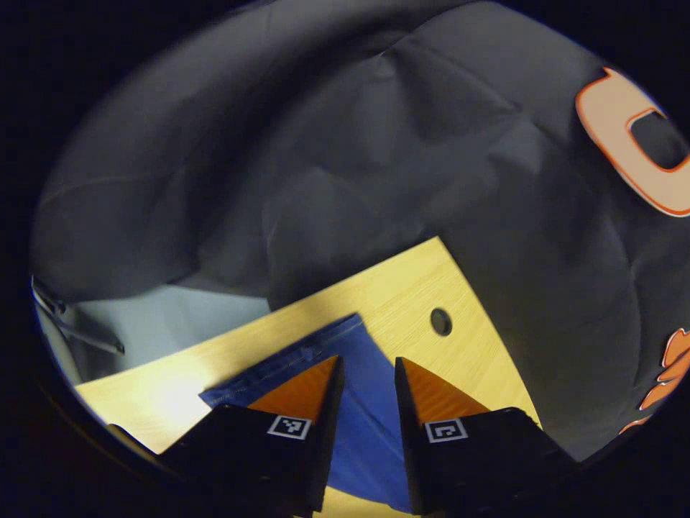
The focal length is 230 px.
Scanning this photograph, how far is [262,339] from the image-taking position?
0.23 m

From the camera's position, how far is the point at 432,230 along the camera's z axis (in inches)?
19.53

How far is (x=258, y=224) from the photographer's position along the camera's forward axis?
25.93 inches

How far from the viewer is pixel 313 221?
602mm

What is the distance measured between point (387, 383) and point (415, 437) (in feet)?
0.78

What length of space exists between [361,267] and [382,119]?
1.396 feet

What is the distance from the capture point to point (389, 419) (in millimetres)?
234

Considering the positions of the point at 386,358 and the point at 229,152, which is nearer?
the point at 386,358

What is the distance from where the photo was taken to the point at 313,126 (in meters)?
0.40

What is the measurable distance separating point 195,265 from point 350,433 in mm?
846

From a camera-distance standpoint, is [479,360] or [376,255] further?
[376,255]

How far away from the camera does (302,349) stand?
23.9cm

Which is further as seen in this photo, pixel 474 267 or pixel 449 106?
pixel 474 267

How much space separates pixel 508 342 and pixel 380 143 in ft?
1.96

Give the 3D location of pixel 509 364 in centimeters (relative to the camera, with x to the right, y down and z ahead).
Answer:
(40.0, 30.0, 40.8)

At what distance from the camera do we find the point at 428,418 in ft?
0.22

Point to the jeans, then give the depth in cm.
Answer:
(363,421), 21.9 cm

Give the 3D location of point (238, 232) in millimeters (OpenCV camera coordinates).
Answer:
(-341, -96, 679)
